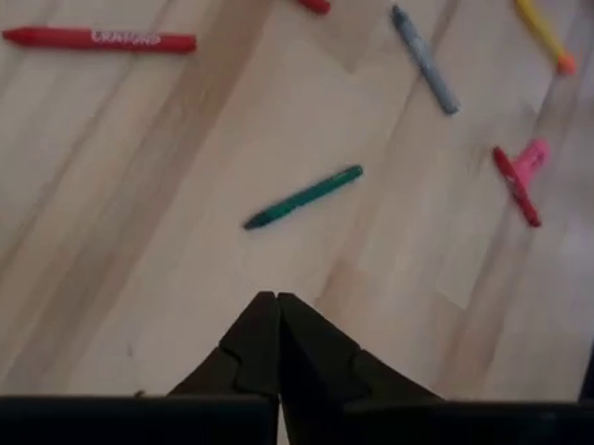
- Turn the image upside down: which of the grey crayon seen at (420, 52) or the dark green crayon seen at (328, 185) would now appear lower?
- the grey crayon
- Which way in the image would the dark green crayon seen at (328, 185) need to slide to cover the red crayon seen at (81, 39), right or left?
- left
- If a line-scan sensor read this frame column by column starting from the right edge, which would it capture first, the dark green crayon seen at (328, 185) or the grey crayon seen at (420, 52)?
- the grey crayon
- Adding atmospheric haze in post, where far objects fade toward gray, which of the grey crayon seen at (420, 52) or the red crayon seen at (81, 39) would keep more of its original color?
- the red crayon
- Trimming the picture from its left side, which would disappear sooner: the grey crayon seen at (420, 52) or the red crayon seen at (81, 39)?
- the red crayon
